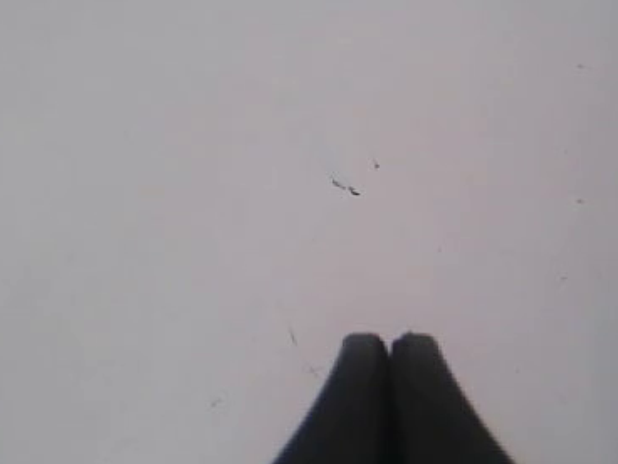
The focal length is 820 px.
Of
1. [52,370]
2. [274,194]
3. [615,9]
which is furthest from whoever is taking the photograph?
[615,9]

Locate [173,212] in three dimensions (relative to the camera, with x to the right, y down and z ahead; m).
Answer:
(-0.056, -0.008, 0.353)

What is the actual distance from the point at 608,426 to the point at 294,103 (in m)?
0.192

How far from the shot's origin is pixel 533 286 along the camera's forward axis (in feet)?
1.003

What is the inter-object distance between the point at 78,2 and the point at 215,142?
0.133 meters

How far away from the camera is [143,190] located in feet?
1.189

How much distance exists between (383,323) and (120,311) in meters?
0.103

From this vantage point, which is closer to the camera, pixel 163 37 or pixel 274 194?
pixel 274 194

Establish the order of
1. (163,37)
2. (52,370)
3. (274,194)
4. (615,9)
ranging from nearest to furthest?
1. (52,370)
2. (274,194)
3. (615,9)
4. (163,37)

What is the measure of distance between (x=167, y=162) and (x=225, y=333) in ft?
0.301

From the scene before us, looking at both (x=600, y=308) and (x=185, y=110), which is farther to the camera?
(x=185, y=110)

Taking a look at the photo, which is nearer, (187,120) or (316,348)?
(316,348)

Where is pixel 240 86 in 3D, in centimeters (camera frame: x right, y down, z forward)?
(-3.2, -6.8, 38.8)

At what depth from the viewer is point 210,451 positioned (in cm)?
29.4

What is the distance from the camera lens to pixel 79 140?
38.5cm

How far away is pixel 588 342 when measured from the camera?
29.1 centimetres

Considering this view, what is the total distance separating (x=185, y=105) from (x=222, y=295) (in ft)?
0.347

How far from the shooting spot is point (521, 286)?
0.307 m

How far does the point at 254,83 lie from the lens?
15.26 inches

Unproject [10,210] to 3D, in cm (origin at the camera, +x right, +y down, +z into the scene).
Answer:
(-12.7, -1.0, 36.8)

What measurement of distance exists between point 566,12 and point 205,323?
0.723 ft

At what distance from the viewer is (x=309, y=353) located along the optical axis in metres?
0.307

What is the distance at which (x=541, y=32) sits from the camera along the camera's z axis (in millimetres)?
376
